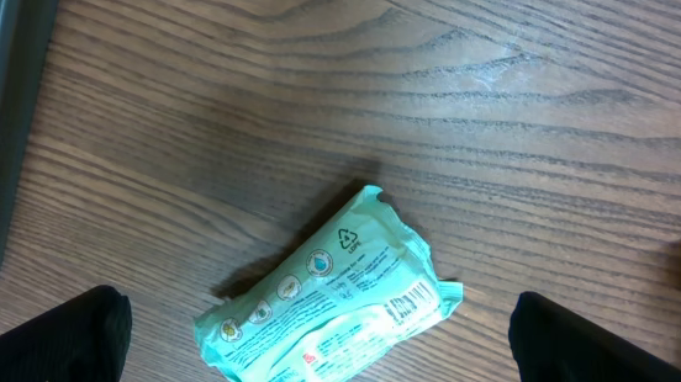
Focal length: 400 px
how far ahead of the gripper tips is the barcode label along its axis
Give it in centimetres. Digits only.
7.7
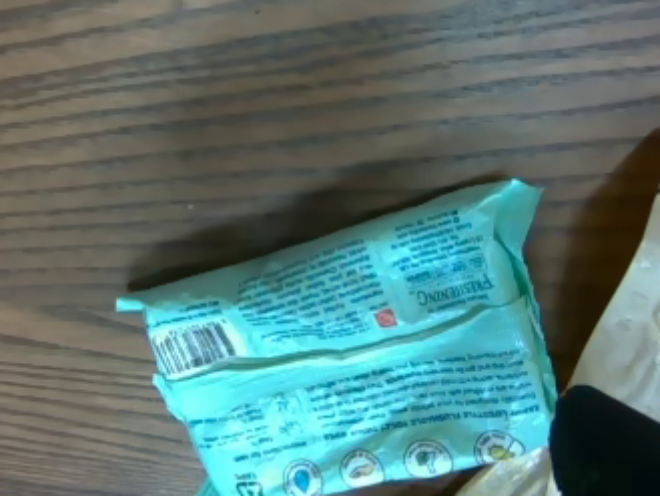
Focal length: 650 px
how far ahead of the gripper tips is the green packet along its axis
Give it in centimetres. Digits only.
7.2
